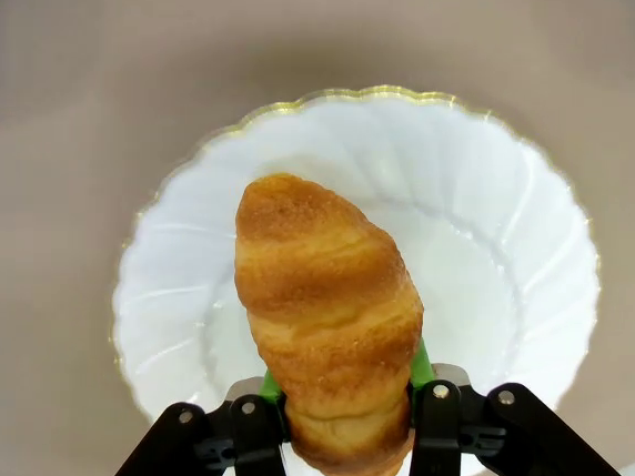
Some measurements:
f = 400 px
Prompt: How far into the scene is the plate @ (516, 242), counting from the camera? Answer in a sentence.
Response: Relative to the camera, the plate @ (516, 242) sits at a depth of 15.0 centimeters.

Prompt: Estimate how far from the lens the spot at pixel (573, 180) is. Answer in a sentence.
Response: The distance between the lens and the spot at pixel (573, 180) is 15.1 centimeters.

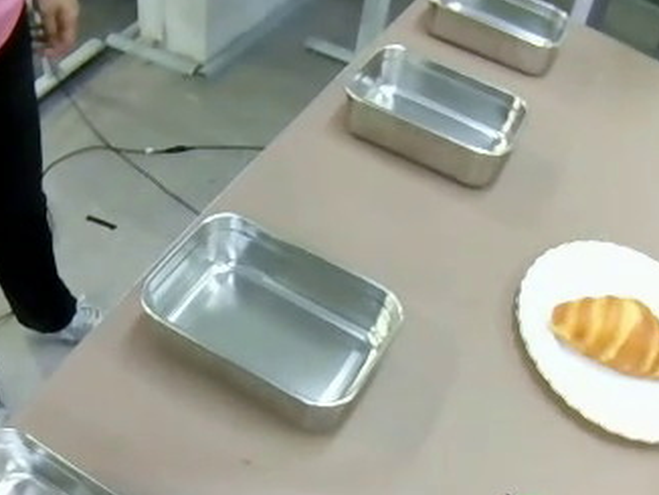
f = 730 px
Prompt: How far into the scene is the bread @ (623, 336), counting from the camera? Answer in a sentence.
Response: Relative to the camera, the bread @ (623, 336) sits at a depth of 60.6 centimeters.

Prompt: Estimate how far from the lens the spot at pixel (423, 31) is. Answer in a sentence.
Response: The distance between the lens and the spot at pixel (423, 31) is 97.0 centimeters.

